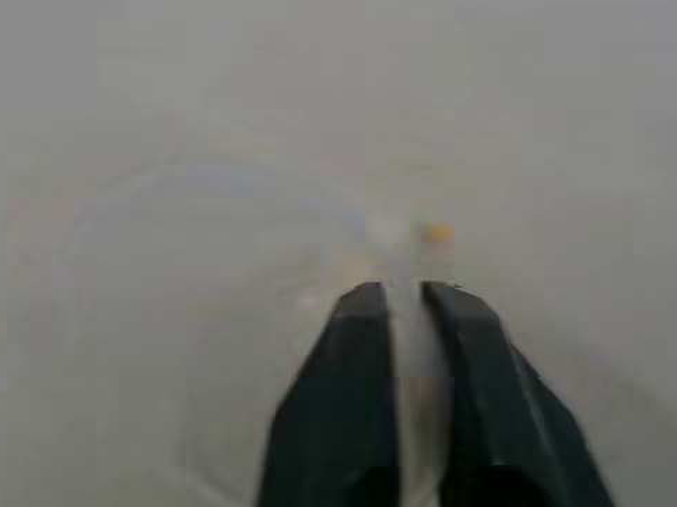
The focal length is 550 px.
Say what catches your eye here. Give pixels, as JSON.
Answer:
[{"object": "faint clear plastic funnel", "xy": [220, 335]}]

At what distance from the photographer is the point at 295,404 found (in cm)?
6.6

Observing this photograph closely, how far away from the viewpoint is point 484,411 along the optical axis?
2.42 inches

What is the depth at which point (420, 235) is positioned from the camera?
0.120m

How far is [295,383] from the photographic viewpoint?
7.0cm
